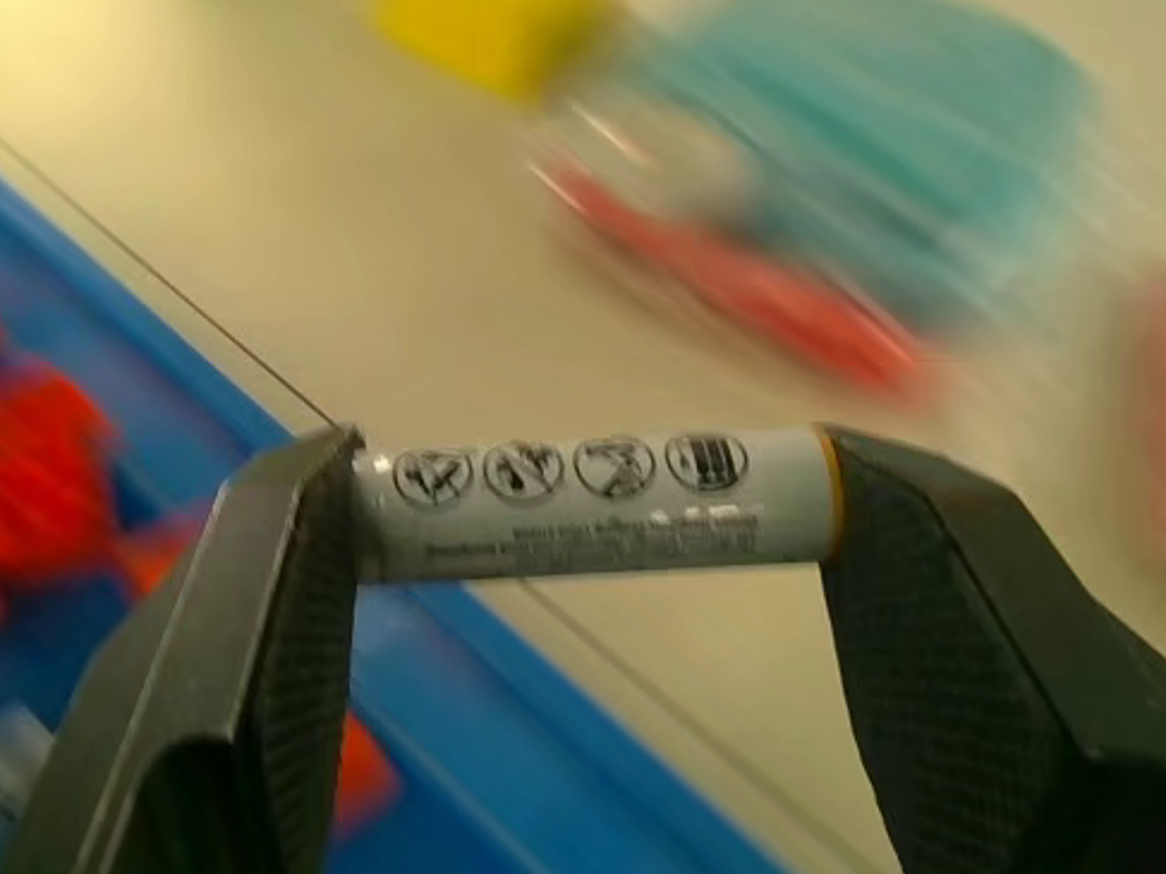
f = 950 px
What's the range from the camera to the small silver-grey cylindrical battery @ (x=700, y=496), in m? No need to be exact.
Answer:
It's about 0.09 m away.
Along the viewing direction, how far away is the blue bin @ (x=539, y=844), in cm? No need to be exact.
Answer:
Approximately 21 cm.
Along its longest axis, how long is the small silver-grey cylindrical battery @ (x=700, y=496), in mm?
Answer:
Probably 45 mm.
